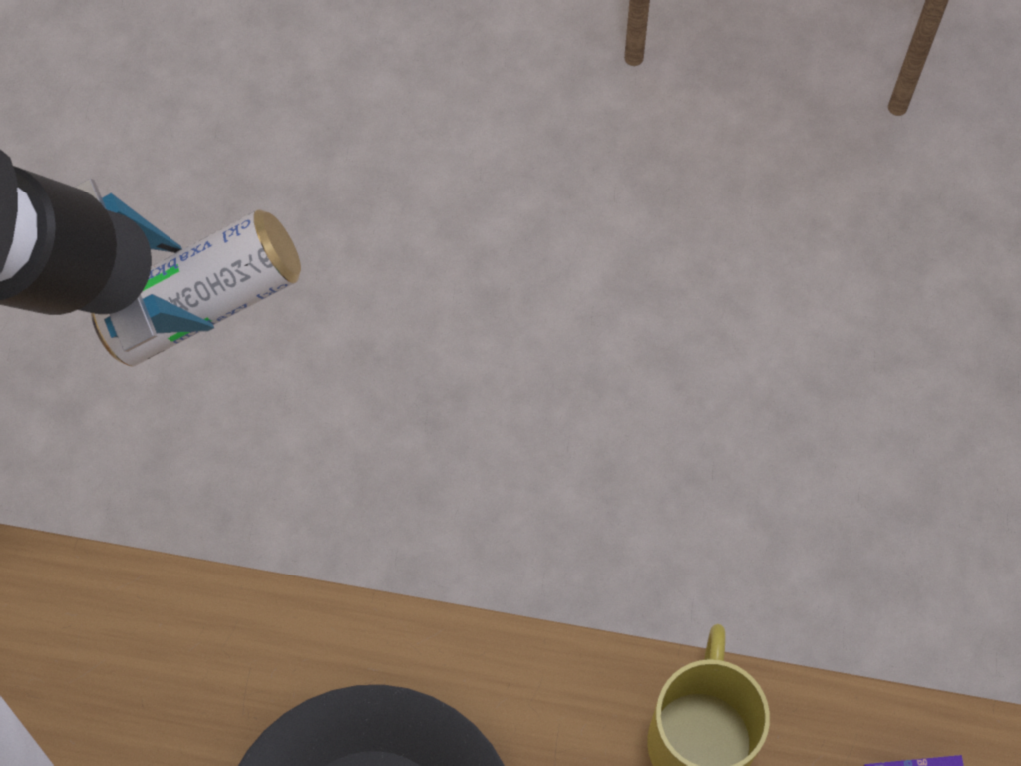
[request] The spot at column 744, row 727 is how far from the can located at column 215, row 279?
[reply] Straight line: 0.52 metres.
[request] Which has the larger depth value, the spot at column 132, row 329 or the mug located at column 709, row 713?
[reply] That would be the mug located at column 709, row 713.
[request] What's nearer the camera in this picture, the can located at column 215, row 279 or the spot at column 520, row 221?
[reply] The can located at column 215, row 279, I think.
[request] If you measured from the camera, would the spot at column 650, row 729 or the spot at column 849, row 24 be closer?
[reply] The spot at column 650, row 729 is nearer the lens.
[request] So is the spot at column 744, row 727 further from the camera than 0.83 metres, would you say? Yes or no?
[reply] Yes.
